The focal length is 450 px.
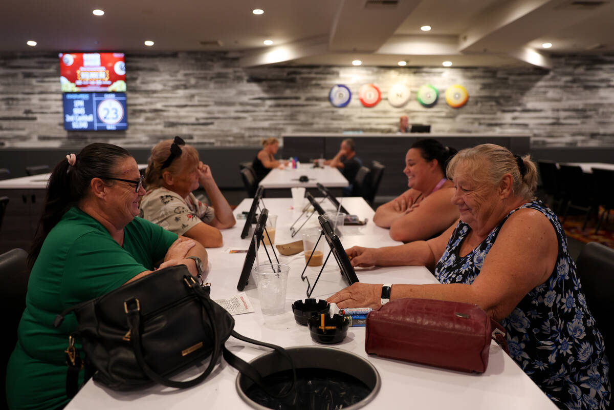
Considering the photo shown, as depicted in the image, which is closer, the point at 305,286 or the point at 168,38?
the point at 305,286

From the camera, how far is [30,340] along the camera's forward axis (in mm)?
1268

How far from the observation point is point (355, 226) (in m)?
2.83

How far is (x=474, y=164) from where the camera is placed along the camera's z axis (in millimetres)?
1635

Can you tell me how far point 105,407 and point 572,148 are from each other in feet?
37.4

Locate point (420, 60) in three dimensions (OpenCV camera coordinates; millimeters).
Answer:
(2438, -3098, 9625)

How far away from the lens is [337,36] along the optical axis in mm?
7441

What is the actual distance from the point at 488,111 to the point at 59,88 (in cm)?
974

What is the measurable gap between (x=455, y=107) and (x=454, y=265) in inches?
370

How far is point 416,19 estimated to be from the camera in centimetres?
755

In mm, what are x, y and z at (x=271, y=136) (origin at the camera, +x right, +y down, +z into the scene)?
(-808, -1553, 10172)

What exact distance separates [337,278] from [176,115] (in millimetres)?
9082

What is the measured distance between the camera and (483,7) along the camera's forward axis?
271 inches

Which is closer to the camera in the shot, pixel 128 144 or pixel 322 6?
pixel 322 6

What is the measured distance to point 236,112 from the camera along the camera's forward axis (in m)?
10.1

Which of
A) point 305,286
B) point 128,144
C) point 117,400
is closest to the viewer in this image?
point 117,400

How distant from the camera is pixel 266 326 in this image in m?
1.35

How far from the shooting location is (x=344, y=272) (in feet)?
5.88

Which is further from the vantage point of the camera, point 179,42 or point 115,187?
point 179,42

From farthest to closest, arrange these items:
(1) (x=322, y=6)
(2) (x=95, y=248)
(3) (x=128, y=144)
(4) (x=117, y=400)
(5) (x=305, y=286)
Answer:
(3) (x=128, y=144) > (1) (x=322, y=6) > (5) (x=305, y=286) > (2) (x=95, y=248) > (4) (x=117, y=400)

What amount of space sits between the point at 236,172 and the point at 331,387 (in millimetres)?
8961

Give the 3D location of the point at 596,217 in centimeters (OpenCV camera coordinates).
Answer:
(423, 18, 653)

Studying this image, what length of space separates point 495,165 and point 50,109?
10672 mm
